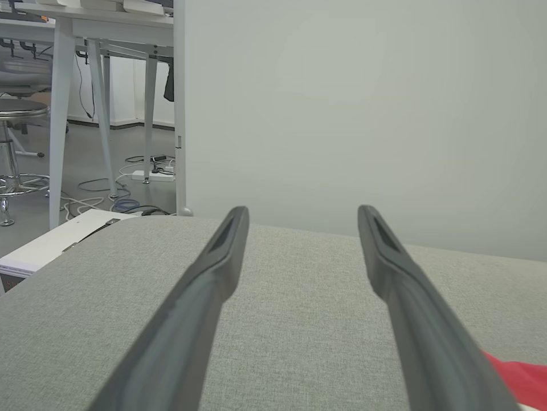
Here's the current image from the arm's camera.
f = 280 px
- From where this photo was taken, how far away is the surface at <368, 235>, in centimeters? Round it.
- 9 centimeters.
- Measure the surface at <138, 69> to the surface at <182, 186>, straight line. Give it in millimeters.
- 2692 millimeters.
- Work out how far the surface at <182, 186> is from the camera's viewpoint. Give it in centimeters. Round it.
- 83 centimeters.
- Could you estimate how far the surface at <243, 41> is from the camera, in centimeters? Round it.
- 64 centimeters.
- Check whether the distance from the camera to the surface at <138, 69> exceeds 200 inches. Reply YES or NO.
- NO.
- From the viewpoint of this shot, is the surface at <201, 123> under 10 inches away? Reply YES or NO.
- NO.
